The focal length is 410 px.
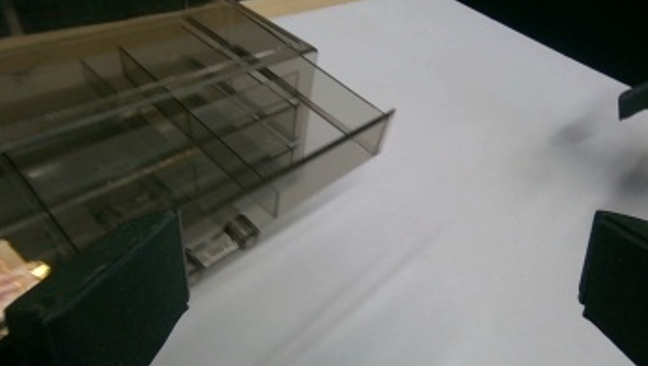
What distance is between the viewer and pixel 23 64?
0.810 ft

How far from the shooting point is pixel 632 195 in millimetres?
352

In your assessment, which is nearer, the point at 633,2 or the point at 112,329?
the point at 112,329

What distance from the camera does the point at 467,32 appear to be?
55.1 cm

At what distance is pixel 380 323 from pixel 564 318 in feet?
0.414

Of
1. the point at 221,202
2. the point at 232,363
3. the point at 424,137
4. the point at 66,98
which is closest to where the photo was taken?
the point at 221,202

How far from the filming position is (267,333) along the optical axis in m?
0.223

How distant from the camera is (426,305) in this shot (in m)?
0.248

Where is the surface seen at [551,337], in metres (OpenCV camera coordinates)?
(0.143, 0.097, 0.242)

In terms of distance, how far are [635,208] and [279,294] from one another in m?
0.321

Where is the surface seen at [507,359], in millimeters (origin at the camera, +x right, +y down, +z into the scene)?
(108, 104, 228)

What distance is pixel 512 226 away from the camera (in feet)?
1.001

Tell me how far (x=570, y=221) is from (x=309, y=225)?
0.705 ft

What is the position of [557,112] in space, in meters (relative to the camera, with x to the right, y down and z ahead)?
(0.260, -0.078, 0.437)

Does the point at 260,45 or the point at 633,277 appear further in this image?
the point at 260,45

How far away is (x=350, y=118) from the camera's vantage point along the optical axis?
0.226m

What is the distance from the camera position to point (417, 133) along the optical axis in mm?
373

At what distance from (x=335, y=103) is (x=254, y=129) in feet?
0.163

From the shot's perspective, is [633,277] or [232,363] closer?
[633,277]

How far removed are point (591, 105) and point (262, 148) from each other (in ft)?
1.359

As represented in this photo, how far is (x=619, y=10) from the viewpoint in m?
0.613

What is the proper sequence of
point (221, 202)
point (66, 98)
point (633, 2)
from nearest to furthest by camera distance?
point (221, 202)
point (66, 98)
point (633, 2)

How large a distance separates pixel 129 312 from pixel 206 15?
25.2cm
